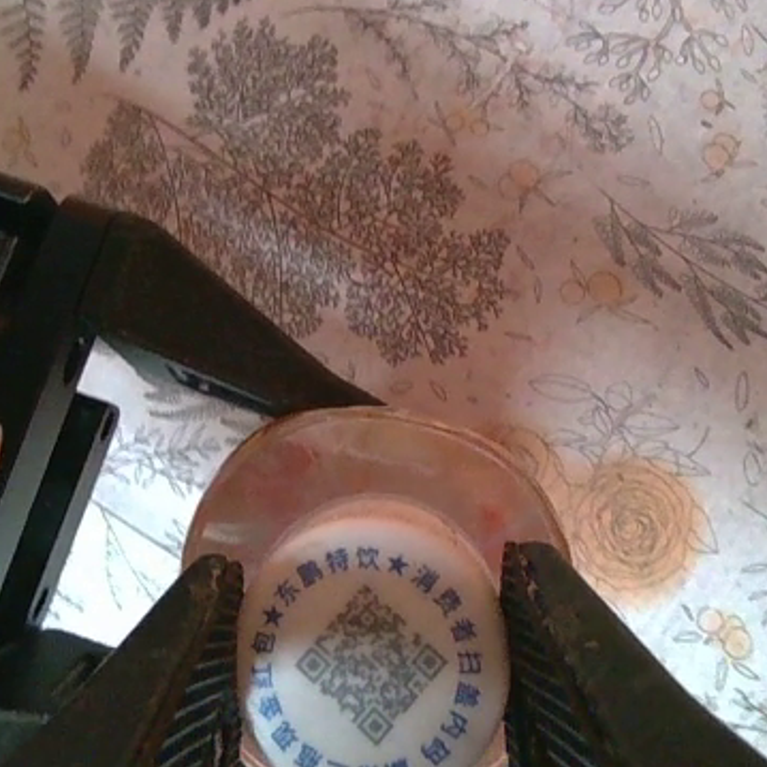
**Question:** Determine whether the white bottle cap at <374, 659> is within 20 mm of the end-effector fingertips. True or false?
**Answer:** true

